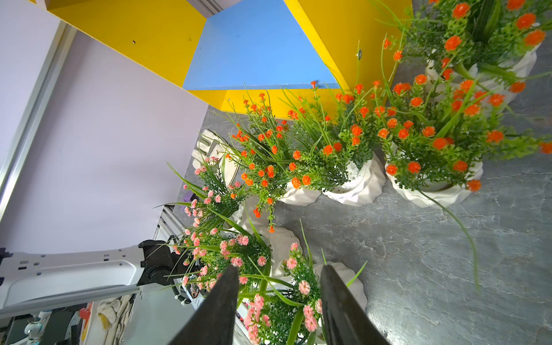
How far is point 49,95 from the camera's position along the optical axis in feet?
1.49

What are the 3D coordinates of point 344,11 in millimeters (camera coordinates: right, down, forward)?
(65, -140, 186)

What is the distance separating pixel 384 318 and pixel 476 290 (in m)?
0.11

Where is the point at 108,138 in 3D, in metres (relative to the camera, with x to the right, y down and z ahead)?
(-0.507, -0.081, 0.579)

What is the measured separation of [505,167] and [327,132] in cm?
21.7

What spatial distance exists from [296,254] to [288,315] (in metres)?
0.06

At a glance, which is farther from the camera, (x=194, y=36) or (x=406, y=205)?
(x=194, y=36)

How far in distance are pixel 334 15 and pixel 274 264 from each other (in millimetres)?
298

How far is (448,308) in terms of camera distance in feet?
0.75

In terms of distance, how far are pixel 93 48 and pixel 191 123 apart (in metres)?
0.30

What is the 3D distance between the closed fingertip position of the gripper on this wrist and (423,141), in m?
0.15

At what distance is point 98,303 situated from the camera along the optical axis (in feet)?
2.33

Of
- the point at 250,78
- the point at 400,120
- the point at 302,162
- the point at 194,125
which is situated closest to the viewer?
the point at 400,120

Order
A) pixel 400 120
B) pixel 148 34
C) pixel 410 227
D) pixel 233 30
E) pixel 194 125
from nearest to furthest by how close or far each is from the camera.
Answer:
pixel 400 120 → pixel 410 227 → pixel 233 30 → pixel 148 34 → pixel 194 125

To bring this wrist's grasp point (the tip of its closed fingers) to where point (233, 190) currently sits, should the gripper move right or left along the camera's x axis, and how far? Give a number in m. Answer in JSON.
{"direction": "left", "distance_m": 0.075}

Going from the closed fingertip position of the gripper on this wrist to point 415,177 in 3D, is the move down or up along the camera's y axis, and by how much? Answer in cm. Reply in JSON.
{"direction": "up", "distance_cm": 4.2}

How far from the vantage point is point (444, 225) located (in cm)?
24.7

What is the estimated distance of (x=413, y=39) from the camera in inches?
7.10

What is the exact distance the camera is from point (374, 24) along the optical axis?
23.3cm

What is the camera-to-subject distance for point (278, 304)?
0.681 ft

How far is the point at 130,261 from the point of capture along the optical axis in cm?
41.3

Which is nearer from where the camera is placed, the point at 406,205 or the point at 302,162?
the point at 302,162

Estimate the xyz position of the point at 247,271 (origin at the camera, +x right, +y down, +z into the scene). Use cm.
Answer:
(-3.8, 12.1, 24.1)

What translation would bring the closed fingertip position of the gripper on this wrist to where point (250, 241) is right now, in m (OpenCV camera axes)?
(-0.037, 0.044, 0.170)

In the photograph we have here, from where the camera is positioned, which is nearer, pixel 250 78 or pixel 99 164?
pixel 250 78

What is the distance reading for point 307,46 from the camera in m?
0.27

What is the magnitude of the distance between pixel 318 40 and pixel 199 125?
65.5 centimetres
